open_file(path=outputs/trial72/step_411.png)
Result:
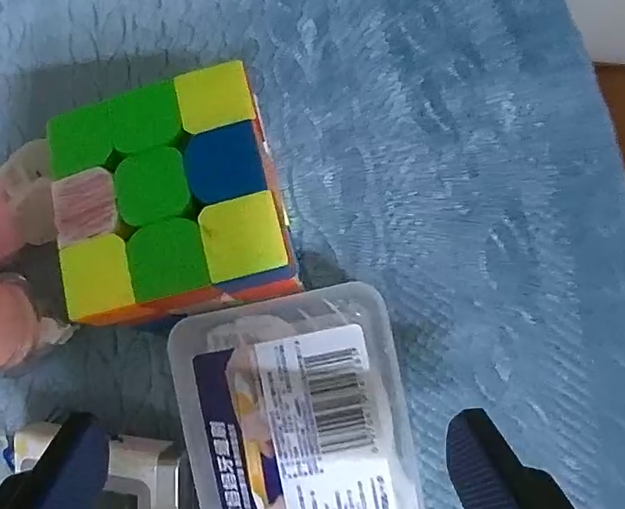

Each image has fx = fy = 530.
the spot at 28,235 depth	155 mm
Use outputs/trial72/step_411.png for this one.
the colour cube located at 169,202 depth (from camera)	120 mm
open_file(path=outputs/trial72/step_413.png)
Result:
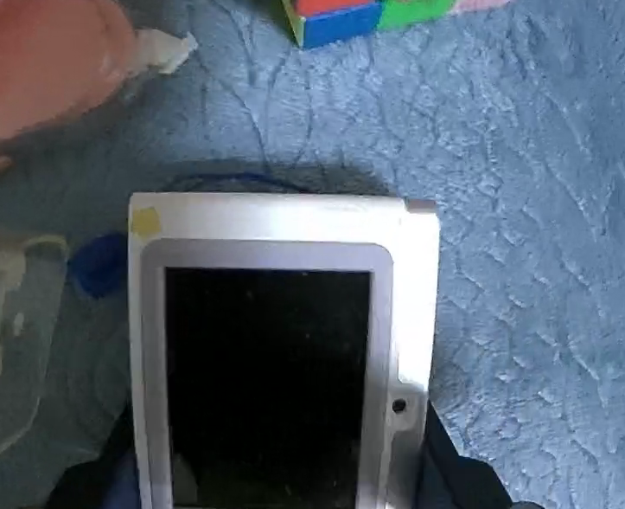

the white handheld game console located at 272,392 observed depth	86 mm
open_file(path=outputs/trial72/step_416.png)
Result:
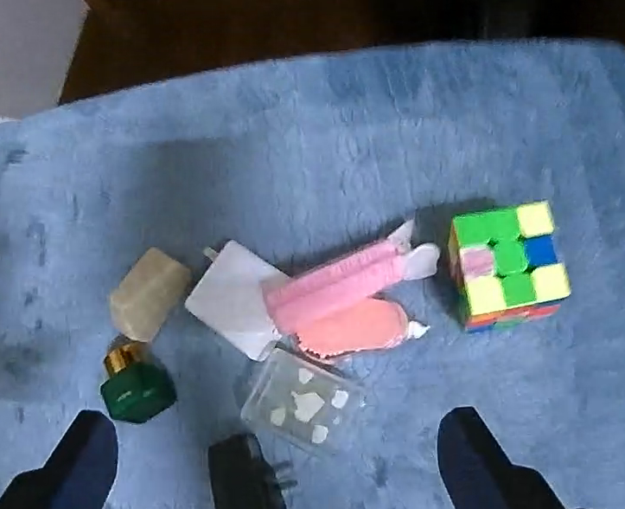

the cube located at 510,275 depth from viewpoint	262 mm
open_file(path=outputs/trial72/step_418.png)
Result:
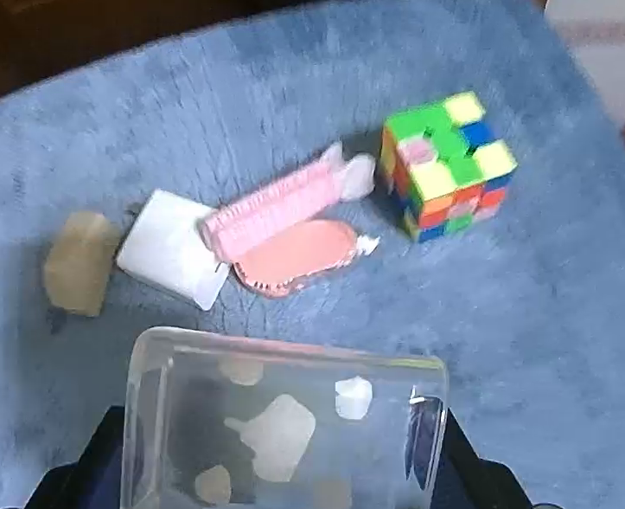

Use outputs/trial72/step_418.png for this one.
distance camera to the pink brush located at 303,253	295 mm
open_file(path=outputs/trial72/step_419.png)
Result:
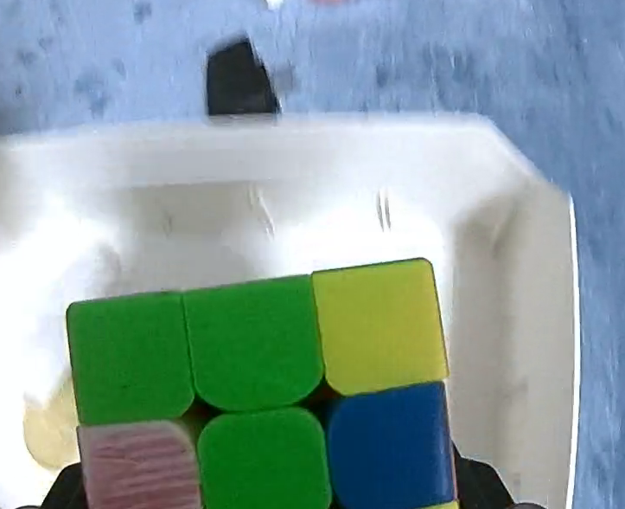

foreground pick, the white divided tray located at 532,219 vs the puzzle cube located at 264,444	The puzzle cube
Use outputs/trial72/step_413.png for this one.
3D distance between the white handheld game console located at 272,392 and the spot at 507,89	77 mm
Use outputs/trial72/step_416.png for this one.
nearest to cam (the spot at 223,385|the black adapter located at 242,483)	The black adapter located at 242,483
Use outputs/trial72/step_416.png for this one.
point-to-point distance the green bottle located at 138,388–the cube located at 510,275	222 mm
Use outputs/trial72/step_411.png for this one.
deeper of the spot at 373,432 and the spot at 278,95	The spot at 278,95
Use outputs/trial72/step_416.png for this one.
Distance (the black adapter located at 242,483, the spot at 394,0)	1245 mm
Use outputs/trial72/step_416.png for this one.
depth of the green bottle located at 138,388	305 mm
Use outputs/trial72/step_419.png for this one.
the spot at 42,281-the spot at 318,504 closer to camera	The spot at 318,504
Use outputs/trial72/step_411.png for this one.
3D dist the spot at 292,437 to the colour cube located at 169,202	65 mm
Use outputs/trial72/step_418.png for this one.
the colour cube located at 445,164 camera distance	266 mm
